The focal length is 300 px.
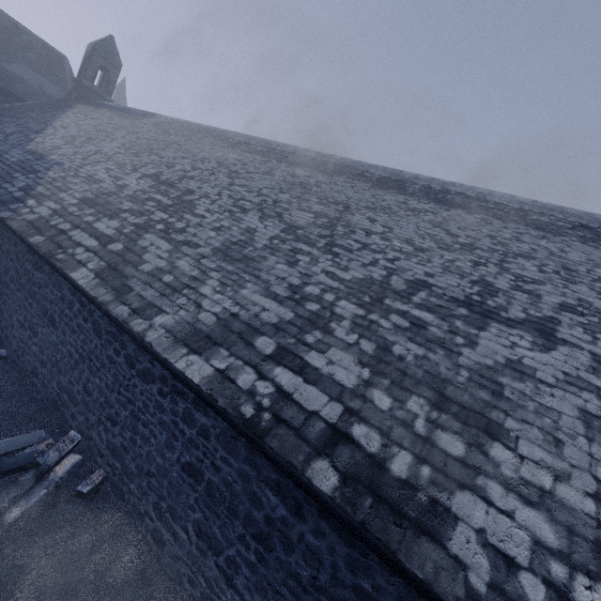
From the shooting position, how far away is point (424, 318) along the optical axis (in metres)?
4.95

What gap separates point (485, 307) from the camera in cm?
516

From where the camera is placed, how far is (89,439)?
17.4 feet

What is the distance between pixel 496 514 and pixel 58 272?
313 inches

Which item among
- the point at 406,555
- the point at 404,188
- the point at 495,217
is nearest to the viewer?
the point at 406,555

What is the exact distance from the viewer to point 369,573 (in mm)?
2990

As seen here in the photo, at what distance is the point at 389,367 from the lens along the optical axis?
4211 mm

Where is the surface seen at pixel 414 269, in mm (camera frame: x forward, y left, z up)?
(6027, -2289, 612)

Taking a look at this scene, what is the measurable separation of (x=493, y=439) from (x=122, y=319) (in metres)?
5.50

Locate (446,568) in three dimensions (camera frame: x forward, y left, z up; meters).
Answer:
(2.66, -1.29, -2.37)

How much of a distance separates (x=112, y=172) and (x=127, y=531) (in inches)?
396

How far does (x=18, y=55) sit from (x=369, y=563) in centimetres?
3136

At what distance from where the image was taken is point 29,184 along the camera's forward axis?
30.2 ft

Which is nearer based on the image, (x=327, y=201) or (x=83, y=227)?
(x=83, y=227)

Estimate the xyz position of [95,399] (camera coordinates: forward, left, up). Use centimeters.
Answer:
(535, 365, -176)

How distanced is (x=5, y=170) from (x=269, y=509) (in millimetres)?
13516

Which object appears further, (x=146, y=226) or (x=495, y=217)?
(x=495, y=217)

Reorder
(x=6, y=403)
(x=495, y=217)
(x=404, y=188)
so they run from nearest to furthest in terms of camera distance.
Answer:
(x=6, y=403), (x=495, y=217), (x=404, y=188)

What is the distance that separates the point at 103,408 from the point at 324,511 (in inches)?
164

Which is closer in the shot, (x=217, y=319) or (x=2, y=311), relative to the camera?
(x=217, y=319)

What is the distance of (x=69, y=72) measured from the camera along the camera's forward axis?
22.7 metres

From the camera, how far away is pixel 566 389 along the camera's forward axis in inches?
155

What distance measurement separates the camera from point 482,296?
540 cm
